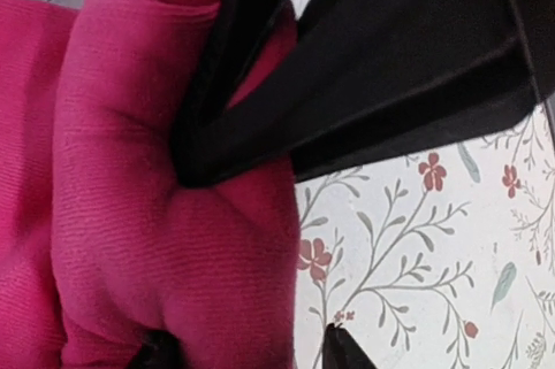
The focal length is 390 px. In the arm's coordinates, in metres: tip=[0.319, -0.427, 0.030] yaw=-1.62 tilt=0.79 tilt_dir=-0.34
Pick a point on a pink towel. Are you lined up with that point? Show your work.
Pink towel: pixel (20, 297)
Going straight down, the gripper lands at: (250, 345)
Error right in the picture ≈ -0.062 m
Error up in the picture ≈ 0.009 m
Picture right, in the arm's axes = (cos(yaw), sin(yaw)) = (cos(-1.62), sin(-1.62)) = (-0.049, -0.999)
Picture up, in the arm's axes = (-sin(yaw), cos(yaw)) = (0.999, -0.049)
Move = error right × picture right + error up × picture up = -0.062 × (-0.049, -0.999) + 0.009 × (0.999, -0.049) = (0.012, 0.061) m
New position = tip + move = (0.319, -0.427) + (0.012, 0.061) = (0.331, -0.366) m
Length of the move = √(0.012² + 0.061²) = 0.062 m
Lined up (within 0.02 m)? 0.062 ≥ 0.02, so no
